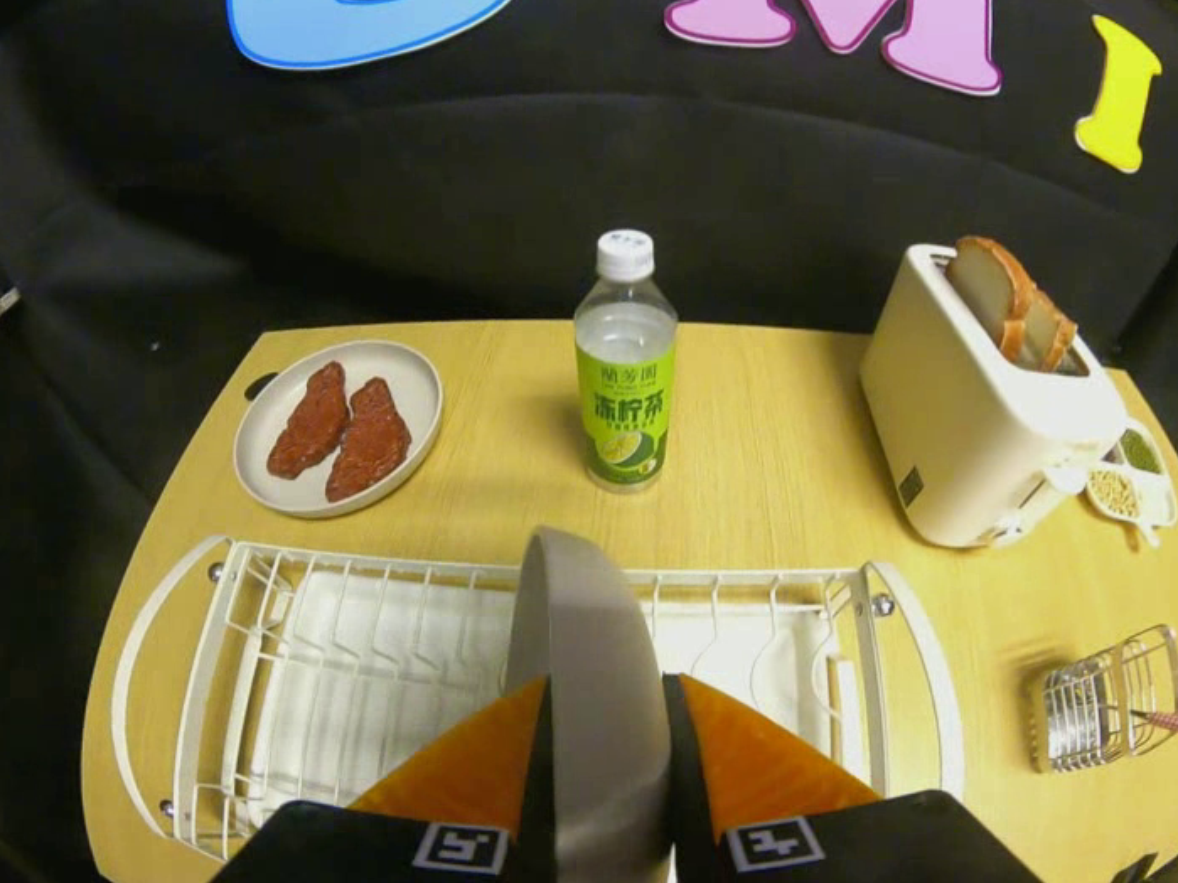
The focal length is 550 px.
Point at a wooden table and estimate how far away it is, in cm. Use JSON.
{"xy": [772, 459], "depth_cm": 44.1}
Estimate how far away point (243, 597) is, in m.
0.33
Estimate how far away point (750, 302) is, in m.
0.59
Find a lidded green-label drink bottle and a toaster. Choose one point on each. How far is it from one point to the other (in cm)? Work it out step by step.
Lidded green-label drink bottle: at (624, 361), depth ~ 30.6 cm
Toaster: at (979, 418), depth ~ 28.7 cm
Offset across the image ~ 22.1 cm
Depth offset = 30.6 - 28.7 = 1.9 cm
Total distance = sqrt(offset across the image**2 + depth offset**2) = sqrt(22.1**2 + 1.9**2) = 22.2 cm
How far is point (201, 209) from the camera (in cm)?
41.3
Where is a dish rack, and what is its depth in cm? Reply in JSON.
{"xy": [267, 659], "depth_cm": 30.7}
